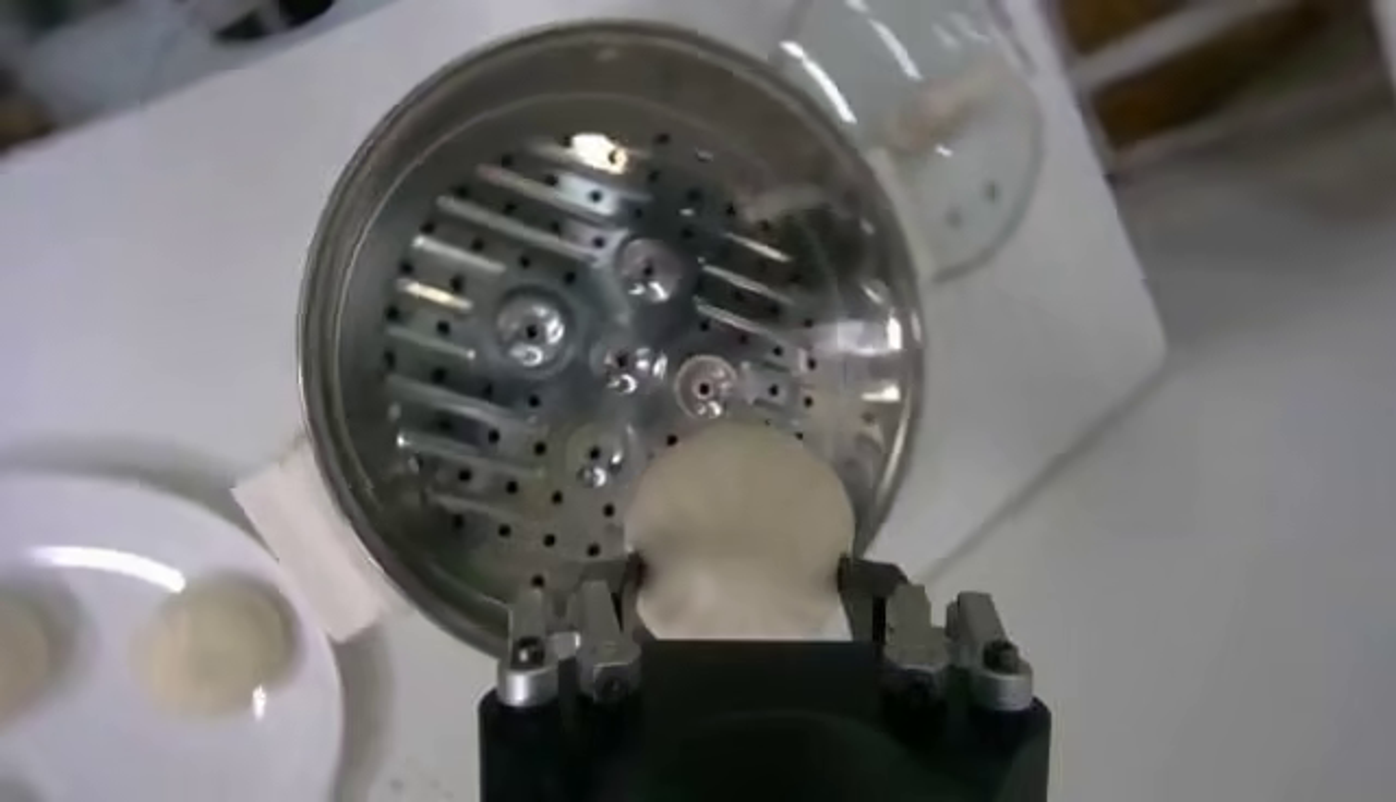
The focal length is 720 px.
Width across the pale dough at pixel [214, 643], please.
About 0.090 m
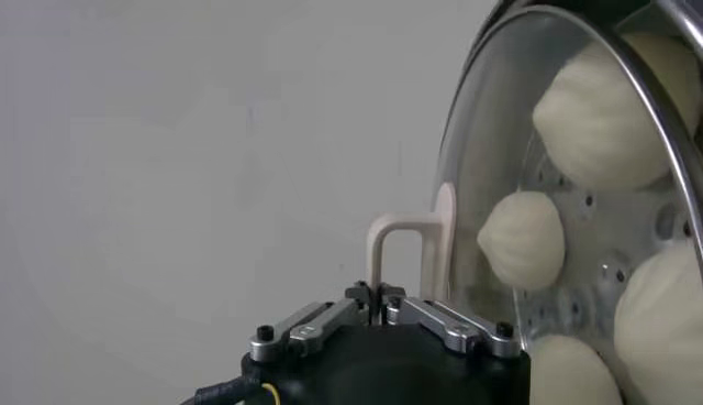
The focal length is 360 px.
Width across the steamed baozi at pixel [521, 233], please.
About 0.059 m
